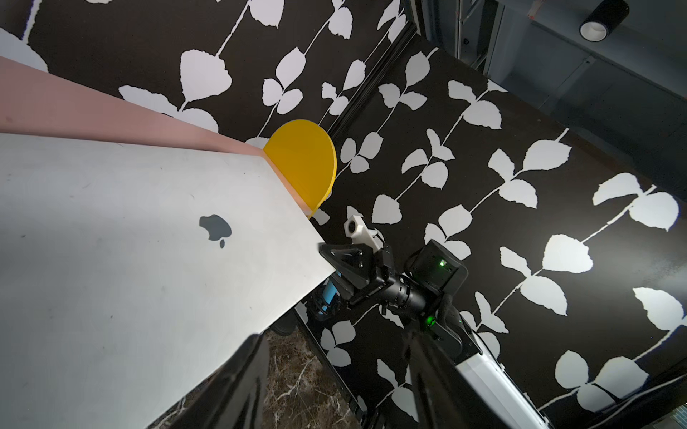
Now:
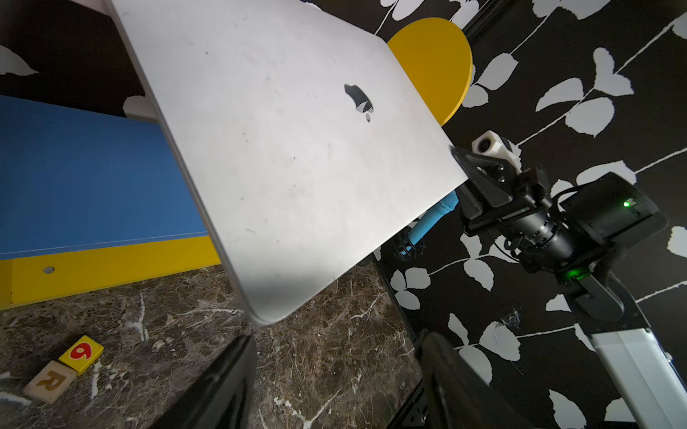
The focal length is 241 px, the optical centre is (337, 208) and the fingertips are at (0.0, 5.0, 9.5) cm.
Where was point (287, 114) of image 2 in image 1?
[115, 271]
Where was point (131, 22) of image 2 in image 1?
out of view
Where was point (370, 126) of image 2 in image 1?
[224, 251]
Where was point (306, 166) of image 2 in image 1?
[126, 321]
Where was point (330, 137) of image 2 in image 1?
[167, 279]
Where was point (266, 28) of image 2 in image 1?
[112, 185]
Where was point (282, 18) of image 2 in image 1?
[134, 168]
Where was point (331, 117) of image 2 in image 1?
[174, 257]
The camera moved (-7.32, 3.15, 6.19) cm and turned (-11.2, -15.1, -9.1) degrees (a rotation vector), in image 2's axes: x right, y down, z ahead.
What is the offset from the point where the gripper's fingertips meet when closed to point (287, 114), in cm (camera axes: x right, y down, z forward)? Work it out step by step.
Same point in image 1: (115, 271)
Lens distortion: small, but non-square pixels can throw off triangulation
Estimated depth ≈ 13.6 cm
Right of the camera ≈ -2.8 cm
Down from the camera ≈ -4.9 cm
From the fingertips = (right, down, depth) − fingertips = (-2.8, -4.9, 13.6) − (0.0, 5.0, 9.5) = (-2.8, -9.9, 4.1) cm
Between the fingers? no
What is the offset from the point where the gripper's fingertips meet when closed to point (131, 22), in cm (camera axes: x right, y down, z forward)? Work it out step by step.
Same point in image 1: out of view, so can't triangulate
Estimated depth ≈ 10.4 cm
Right of the camera ≈ -8.9 cm
Down from the camera ≈ -7.5 cm
From the fingertips = (right, down, depth) − fingertips = (-8.9, -7.5, 10.4) − (0.0, 5.0, 9.5) = (-8.9, -12.5, 0.9) cm
Between the fingers? no
